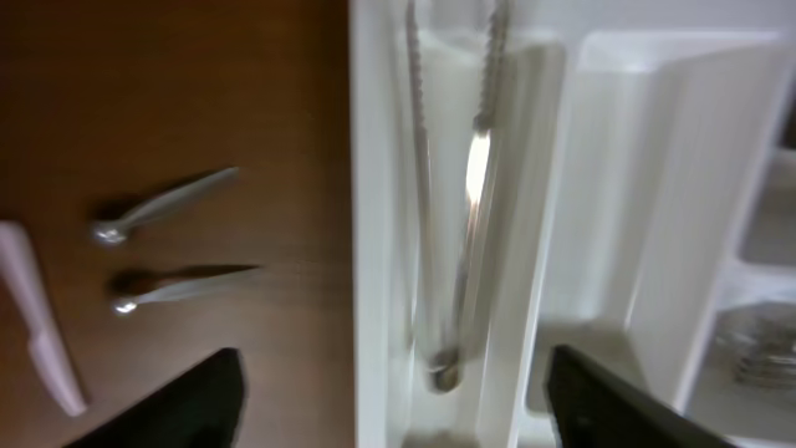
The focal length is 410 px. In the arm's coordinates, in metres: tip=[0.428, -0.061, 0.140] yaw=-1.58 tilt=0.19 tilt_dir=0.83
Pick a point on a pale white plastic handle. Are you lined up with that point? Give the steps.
Pale white plastic handle: at (18, 261)
Spot straight below the gripper: (434, 197)
Gap right in the picture ≈ -0.305 m
Gap up in the picture ≈ -0.064 m
Picture right, in the arm's axes = (cos(yaw), sin(yaw)) = (cos(-1.58), sin(-1.58)) = (-0.009, -1.000)
Picture up, in the arm's axes = (-sin(yaw), cos(yaw)) = (1.000, -0.009)
Move = gap right × picture right + gap up × picture up = -0.305 × (-0.009, -1.000) + (-0.064) × (1.000, -0.009) = (-0.061, 0.306) m
Target = tip + move = (0.428, -0.061) + (-0.061, 0.306) = (0.367, 0.245) m
Distance to move = √((-0.061)² + 0.306²) = 0.312 m
Lined up (within 0.02 m)? 0.312 ≥ 0.02, so no
